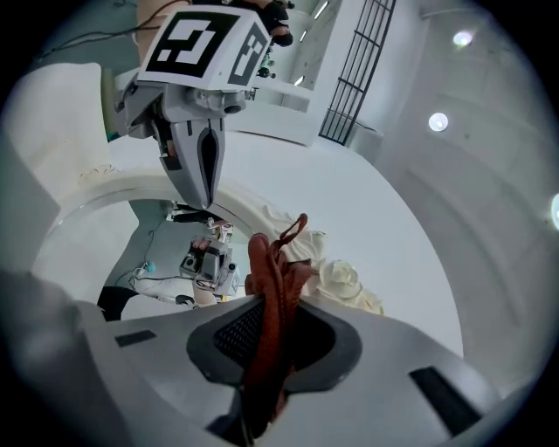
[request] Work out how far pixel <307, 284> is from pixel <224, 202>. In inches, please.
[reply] 7.3
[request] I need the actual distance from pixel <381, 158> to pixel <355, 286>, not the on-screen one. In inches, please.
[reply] 183.5
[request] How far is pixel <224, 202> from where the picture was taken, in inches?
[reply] 8.7
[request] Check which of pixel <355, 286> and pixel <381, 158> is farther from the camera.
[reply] pixel <381, 158>
